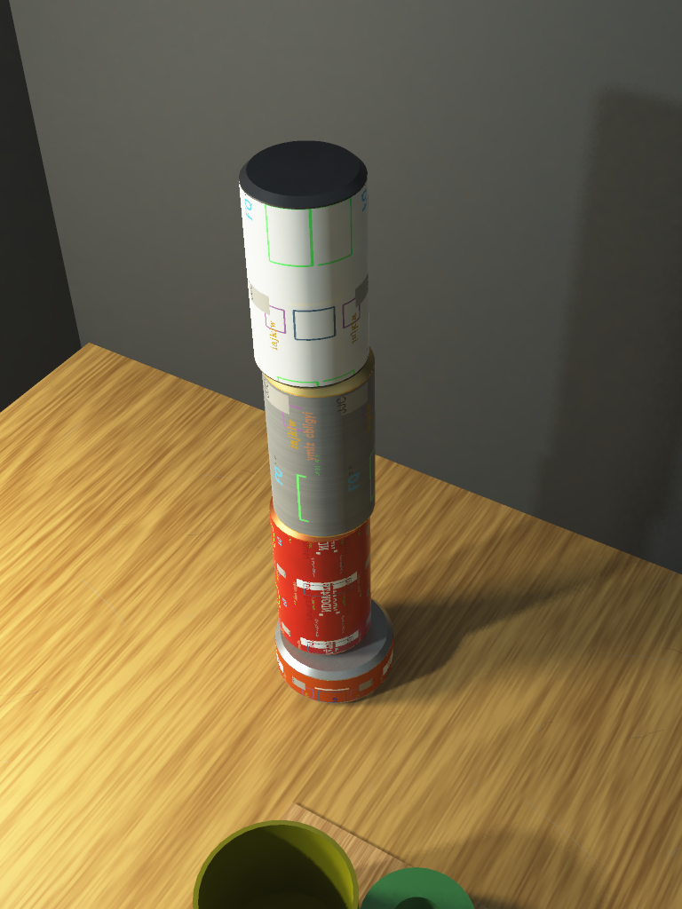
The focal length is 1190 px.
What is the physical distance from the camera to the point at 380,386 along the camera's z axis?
3.245 ft

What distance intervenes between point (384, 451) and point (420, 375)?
0.333ft

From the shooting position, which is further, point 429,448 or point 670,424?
point 429,448

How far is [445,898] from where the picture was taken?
0.715 metres

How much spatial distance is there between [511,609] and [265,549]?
203 millimetres

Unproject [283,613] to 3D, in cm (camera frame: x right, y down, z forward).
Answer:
(-4.0, 11.0, 82.5)

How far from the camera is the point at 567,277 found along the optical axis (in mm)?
824

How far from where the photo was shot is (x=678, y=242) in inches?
30.01

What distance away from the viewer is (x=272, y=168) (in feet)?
1.997

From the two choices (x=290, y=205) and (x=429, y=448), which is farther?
(x=429, y=448)

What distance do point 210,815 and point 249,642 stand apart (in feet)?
0.477

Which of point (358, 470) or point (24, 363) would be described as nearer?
point (358, 470)

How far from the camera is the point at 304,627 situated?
2.676ft

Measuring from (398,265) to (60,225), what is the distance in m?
0.361

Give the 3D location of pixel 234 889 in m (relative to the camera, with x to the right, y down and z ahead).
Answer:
(-0.063, 0.259, 0.710)

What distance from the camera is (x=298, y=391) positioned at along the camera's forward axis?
672 millimetres

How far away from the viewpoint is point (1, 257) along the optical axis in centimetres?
165.8
